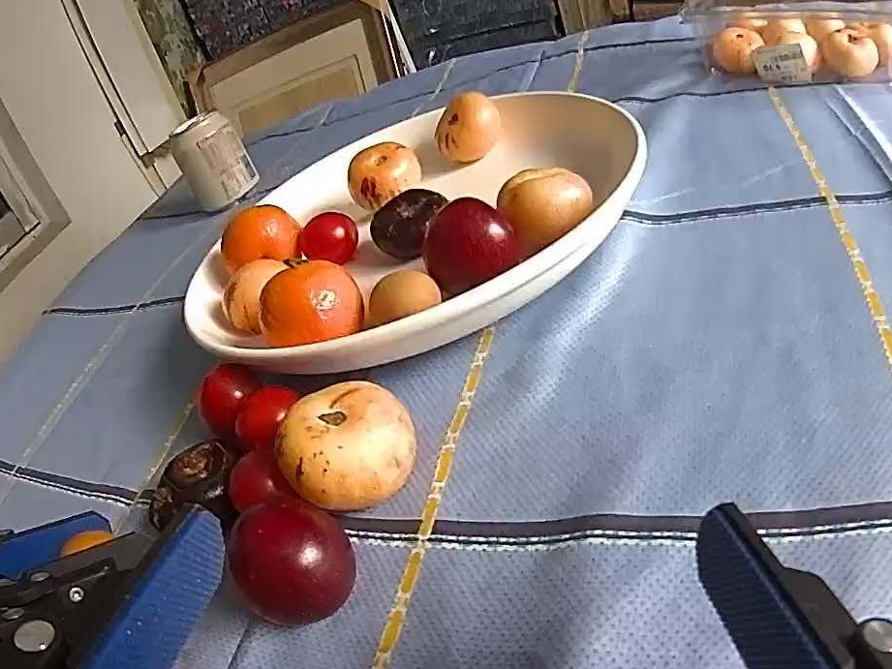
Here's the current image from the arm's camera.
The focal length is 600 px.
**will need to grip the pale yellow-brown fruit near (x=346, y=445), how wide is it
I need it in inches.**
I'd estimate 1.8 inches.

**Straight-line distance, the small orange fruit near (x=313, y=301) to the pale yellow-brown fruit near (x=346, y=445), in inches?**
Roughly 3.0 inches.

